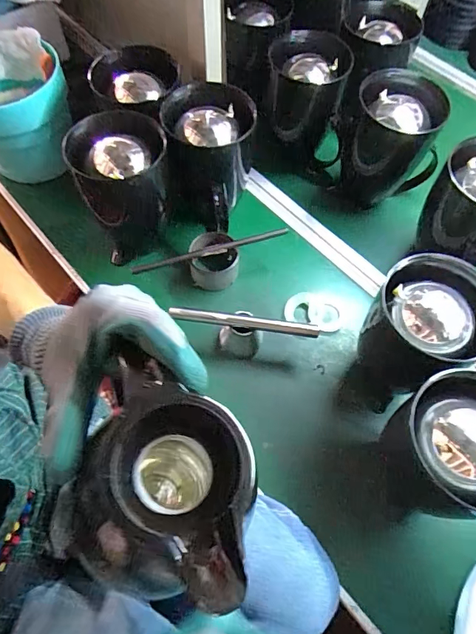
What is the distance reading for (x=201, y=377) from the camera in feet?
0.79

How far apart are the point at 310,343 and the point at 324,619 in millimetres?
341

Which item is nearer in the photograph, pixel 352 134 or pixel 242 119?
pixel 242 119

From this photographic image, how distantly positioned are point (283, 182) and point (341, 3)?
342 mm

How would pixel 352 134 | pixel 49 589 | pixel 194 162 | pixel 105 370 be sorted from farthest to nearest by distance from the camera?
1. pixel 352 134
2. pixel 194 162
3. pixel 49 589
4. pixel 105 370

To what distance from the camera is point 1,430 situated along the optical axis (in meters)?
0.45

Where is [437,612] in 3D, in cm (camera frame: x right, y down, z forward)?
(21.8, 32.2, 46.2)

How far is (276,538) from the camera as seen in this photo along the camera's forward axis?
1.387 ft

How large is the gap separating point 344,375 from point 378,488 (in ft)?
0.50

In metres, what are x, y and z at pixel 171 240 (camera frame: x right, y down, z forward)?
(-0.113, -0.129, 0.717)

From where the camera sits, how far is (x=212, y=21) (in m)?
0.56

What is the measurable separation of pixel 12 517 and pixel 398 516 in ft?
1.41

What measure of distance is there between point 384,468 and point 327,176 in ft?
1.70

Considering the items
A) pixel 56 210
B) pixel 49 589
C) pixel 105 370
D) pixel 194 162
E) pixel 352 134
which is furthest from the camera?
pixel 56 210

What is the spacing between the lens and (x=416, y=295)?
47.6 cm

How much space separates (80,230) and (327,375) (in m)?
0.55

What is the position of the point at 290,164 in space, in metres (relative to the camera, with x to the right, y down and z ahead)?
(0.103, -0.302, 0.837)

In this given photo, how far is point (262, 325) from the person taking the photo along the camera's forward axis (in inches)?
22.61

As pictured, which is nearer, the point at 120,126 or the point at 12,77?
the point at 120,126

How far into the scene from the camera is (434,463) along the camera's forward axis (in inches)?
16.09

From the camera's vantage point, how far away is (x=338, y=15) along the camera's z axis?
0.82m

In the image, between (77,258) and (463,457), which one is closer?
(463,457)

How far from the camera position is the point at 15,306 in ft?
1.09
